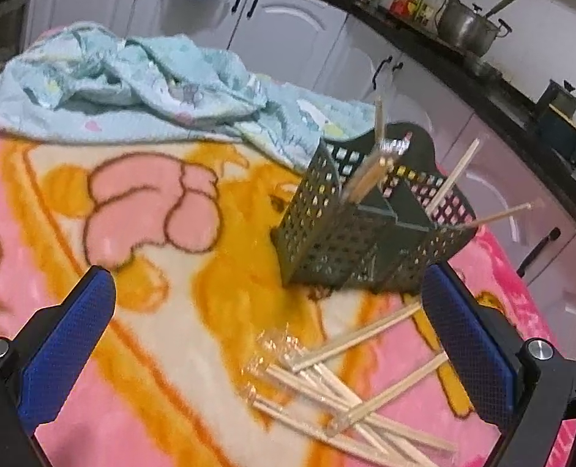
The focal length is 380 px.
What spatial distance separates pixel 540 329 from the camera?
485mm

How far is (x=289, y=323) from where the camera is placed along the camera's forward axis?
327 millimetres

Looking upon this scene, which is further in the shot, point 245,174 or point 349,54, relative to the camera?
point 349,54

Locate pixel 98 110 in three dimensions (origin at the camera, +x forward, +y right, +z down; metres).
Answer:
(0.404, -0.233, -0.146)

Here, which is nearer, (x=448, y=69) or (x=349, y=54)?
(x=448, y=69)

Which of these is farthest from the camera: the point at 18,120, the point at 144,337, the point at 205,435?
the point at 18,120

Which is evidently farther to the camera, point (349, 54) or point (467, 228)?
point (349, 54)

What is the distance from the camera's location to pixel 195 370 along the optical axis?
259 millimetres

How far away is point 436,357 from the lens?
361mm

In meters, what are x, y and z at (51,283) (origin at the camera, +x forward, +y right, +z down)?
(0.248, -0.179, 0.045)

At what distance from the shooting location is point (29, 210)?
277 mm

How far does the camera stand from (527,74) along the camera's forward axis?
115.3cm

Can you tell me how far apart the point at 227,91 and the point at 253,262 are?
0.25 m

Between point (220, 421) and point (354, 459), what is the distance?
10.8 cm

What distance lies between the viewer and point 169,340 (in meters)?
0.27

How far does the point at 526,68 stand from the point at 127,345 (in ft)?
5.11

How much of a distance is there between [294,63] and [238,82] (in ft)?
3.45

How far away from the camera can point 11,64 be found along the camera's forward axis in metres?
0.35

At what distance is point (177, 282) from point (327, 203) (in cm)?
14.0

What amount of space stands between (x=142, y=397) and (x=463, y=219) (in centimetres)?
34.4

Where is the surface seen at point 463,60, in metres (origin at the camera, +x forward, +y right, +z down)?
(0.972, 0.548, -0.502)

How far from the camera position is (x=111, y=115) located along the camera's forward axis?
41.0 cm

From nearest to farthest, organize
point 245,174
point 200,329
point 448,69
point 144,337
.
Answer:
1. point 144,337
2. point 200,329
3. point 245,174
4. point 448,69
